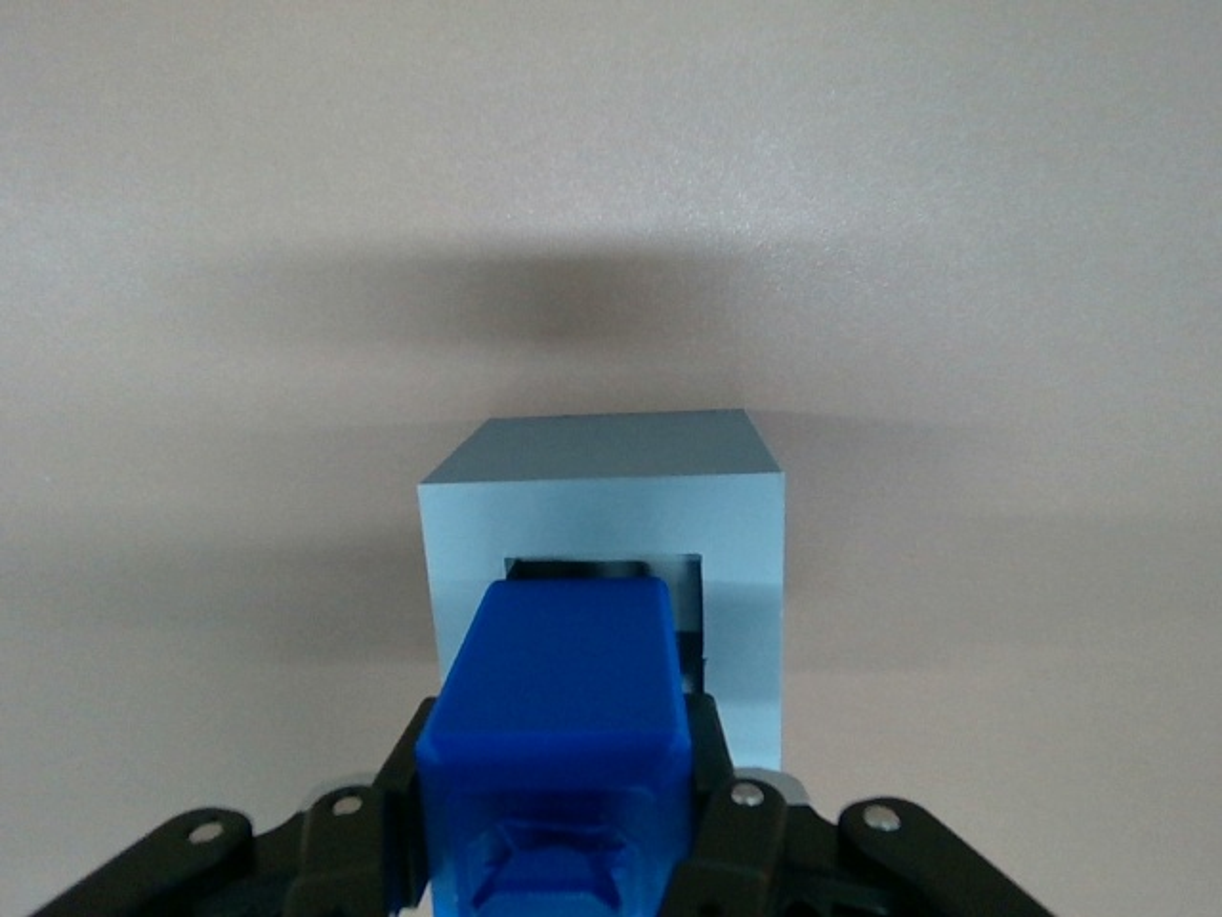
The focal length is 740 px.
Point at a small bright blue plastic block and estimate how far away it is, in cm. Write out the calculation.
Location: (554, 749)
Edges: (416, 752), (689, 745)
Apparent span = sqrt((689 - 416)**2 + (752 - 745)**2) = 273 px
Actual span ~ 4.5 cm
Depth = focal length * actual span / apparent span = 740 * 4.5 / 273 = 12.2 cm
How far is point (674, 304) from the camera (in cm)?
24.3
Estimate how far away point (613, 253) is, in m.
0.240
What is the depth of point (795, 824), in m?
0.105
